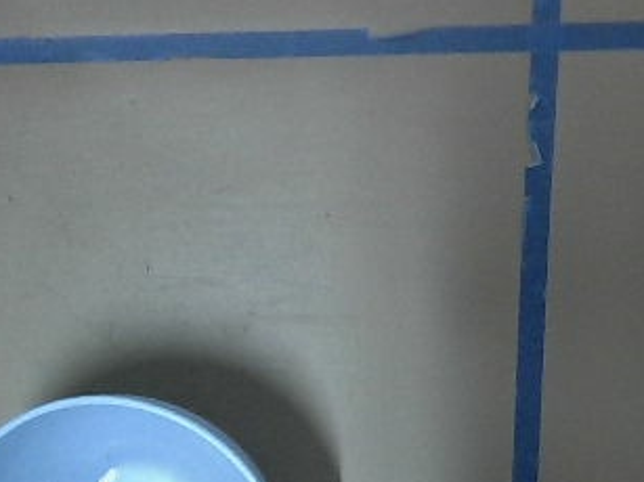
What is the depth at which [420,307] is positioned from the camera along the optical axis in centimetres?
38.6

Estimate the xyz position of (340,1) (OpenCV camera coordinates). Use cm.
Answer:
(0.7, -8.9, 37.9)

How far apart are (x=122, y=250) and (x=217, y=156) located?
55mm

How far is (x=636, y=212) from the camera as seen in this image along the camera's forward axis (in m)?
0.38

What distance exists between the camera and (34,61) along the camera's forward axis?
0.39m

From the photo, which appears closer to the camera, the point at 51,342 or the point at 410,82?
the point at 410,82

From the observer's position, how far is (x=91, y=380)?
1.324 feet

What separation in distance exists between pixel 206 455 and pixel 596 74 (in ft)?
0.69

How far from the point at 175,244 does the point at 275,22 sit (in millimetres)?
95

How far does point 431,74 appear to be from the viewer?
378 millimetres

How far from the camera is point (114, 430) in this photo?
15.35 inches

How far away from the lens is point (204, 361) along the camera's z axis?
0.40 m

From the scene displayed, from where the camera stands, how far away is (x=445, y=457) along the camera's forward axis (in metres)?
0.39

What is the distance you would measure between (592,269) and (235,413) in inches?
5.97

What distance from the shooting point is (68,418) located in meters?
0.37

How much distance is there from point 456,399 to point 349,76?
5.22 inches

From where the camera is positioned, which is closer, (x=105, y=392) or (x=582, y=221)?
(x=582, y=221)

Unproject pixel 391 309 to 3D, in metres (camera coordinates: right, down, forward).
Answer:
(0.027, 0.027, 0.388)

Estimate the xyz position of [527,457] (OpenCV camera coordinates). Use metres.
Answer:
(0.082, 0.086, 0.387)

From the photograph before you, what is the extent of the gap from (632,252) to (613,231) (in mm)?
11

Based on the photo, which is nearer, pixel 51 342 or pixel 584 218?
pixel 584 218
